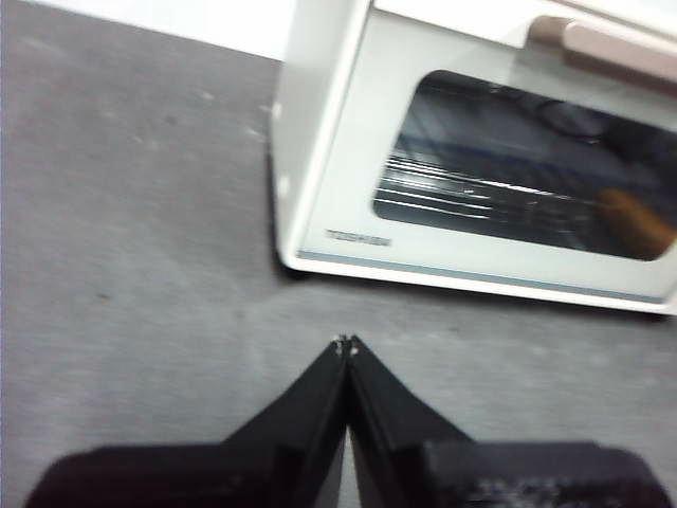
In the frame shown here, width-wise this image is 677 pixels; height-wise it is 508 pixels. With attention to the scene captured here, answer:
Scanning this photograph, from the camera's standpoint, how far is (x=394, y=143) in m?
0.25

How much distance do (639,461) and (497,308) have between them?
1.015 ft

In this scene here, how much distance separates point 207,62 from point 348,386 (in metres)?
0.57

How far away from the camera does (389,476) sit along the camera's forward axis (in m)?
0.07

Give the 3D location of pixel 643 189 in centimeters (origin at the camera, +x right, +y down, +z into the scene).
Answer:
(17.8, -3.9, 28.9)

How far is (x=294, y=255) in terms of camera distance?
0.941ft

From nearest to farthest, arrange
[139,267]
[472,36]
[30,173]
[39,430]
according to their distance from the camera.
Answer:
[39,430] → [472,36] → [139,267] → [30,173]

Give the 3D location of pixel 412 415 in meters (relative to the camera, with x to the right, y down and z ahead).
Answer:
(0.012, 0.029, 0.087)

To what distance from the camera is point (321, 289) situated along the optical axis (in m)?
0.31

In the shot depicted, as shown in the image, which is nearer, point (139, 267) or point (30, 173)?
point (139, 267)

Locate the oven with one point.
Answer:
(476,159)

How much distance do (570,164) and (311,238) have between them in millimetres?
153

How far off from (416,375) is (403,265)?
0.07 metres

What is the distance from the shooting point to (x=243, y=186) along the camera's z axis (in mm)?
386

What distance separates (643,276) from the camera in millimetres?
335

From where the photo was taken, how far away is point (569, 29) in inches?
8.06

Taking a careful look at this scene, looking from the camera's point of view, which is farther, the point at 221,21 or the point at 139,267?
the point at 221,21

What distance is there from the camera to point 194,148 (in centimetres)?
41.1
